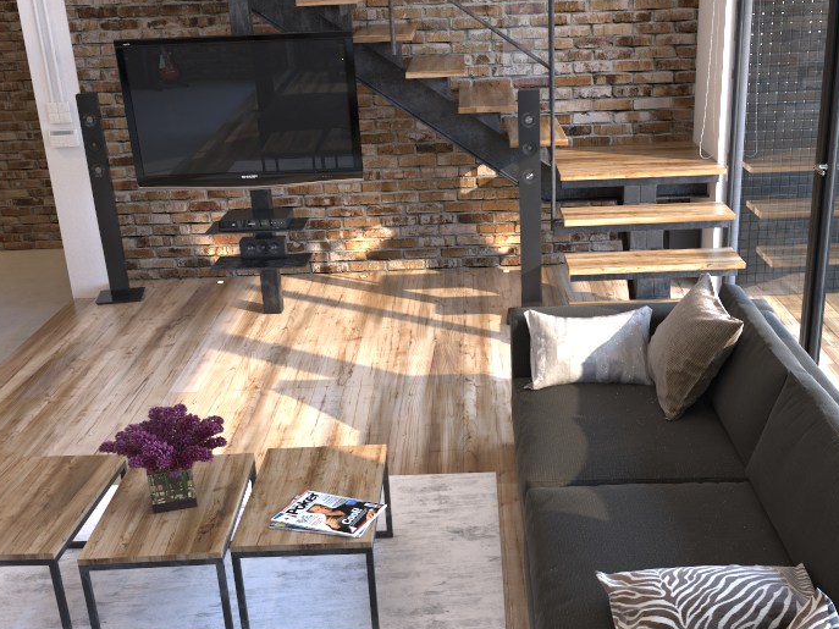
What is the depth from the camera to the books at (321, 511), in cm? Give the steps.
Opposite edges: (271, 527), (385, 504)
Actual size parallel to the image plane ≈ 34.3 cm
Size in the image = √((385 − 271)² + (527 − 504)²) = 116 px
Focal length ≈ 1080 px
Depth = focal length × actual size ÷ size in the image = 1080 × 34.3 ÷ 116 = 319.3 cm
